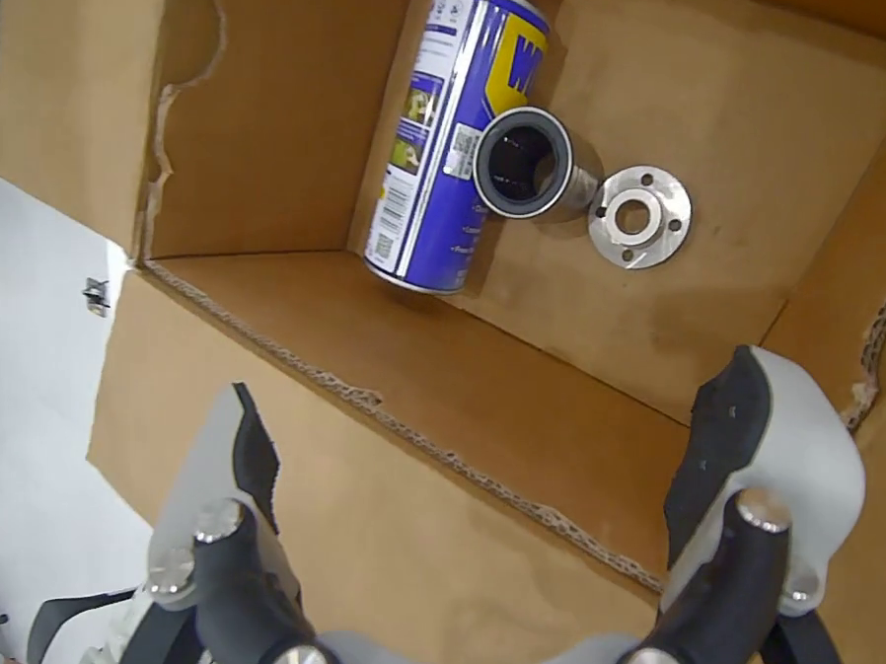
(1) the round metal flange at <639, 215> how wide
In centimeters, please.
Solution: ~5.8 cm
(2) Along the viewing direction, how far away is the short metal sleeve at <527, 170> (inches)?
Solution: ~10.1 in
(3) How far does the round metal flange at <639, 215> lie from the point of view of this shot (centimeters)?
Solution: ~27.2 cm
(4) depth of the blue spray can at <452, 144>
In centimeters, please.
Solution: ~24.7 cm
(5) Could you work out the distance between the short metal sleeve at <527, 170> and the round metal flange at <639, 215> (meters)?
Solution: ~0.071 m
